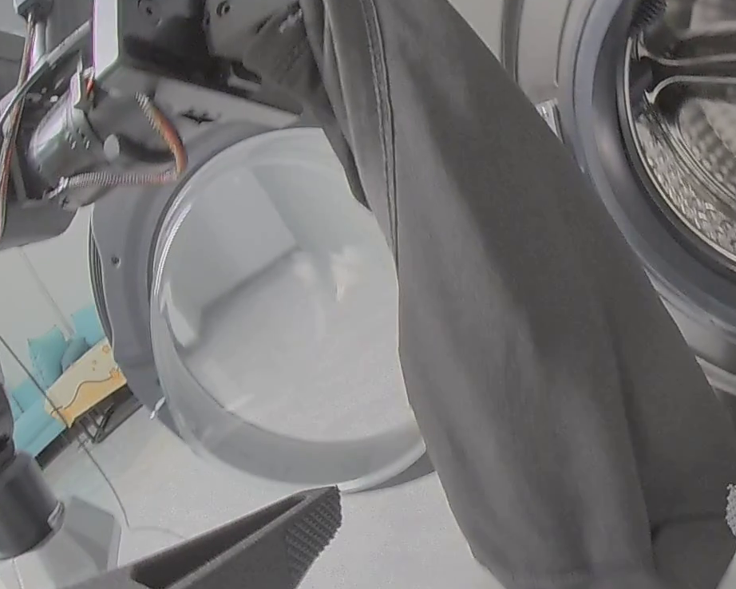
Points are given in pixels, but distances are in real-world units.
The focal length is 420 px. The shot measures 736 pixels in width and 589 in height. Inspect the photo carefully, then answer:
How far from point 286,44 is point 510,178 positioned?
0.09 metres

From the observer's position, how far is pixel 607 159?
28.7cm

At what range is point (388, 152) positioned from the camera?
0.419 feet

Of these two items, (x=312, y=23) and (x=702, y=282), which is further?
(x=702, y=282)

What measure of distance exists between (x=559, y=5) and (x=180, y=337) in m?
0.42

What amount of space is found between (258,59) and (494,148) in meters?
0.09

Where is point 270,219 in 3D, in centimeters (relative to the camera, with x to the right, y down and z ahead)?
(-8.1, -6.0, 35.1)

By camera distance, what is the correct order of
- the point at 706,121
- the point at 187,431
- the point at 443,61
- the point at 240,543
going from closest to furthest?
the point at 240,543
the point at 443,61
the point at 187,431
the point at 706,121

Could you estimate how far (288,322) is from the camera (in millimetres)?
391

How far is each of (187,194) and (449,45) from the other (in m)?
0.29

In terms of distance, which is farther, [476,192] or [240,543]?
[476,192]

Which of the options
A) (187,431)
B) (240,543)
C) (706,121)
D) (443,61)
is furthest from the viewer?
(706,121)

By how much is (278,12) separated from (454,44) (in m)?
0.07

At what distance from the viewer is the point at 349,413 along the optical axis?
425mm

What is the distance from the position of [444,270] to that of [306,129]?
0.24 m

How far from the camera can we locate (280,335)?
39.6 cm

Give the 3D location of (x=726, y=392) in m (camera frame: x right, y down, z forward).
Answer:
(0.324, 0.099, 0.284)

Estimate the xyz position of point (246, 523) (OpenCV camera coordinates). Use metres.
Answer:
(-0.029, 0.048, 0.086)

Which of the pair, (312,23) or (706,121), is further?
(706,121)

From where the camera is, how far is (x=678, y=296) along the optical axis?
285mm

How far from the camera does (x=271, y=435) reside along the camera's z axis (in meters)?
0.43

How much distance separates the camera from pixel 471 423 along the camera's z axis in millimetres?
143

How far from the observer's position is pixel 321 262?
1.194 feet
